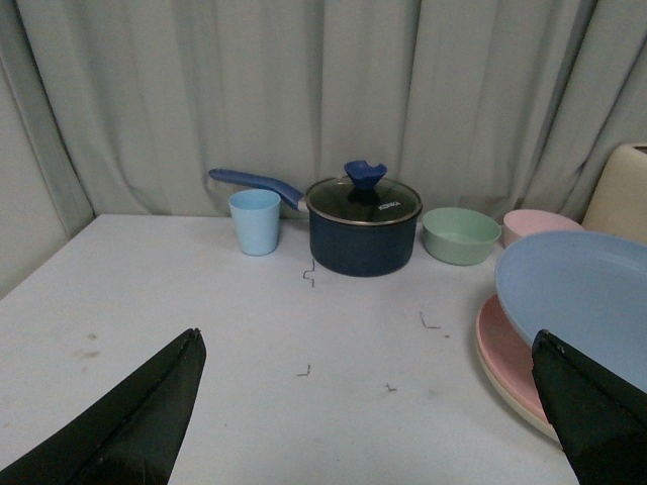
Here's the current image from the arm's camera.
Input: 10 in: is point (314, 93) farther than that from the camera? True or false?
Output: true
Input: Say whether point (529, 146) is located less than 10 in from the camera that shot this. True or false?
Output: false
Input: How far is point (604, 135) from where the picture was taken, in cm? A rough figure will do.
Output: Approximately 60 cm.
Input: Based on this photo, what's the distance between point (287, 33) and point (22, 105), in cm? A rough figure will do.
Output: ~38 cm
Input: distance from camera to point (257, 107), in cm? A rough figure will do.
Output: Estimated at 60 cm.
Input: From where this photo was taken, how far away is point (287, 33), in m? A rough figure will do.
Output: 0.54 m from the camera.
